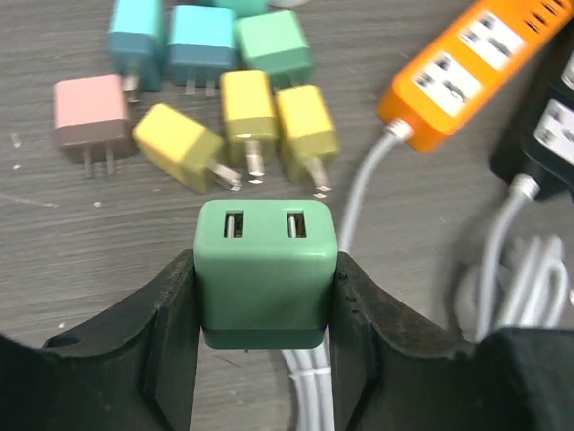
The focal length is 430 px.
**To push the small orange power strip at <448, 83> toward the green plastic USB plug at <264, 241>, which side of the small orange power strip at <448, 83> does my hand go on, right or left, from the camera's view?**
right

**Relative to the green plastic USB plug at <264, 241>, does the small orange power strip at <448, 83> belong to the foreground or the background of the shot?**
the background

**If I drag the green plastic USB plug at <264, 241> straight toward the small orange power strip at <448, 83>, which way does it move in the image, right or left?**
right

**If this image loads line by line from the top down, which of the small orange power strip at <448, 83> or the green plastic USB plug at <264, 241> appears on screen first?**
the small orange power strip

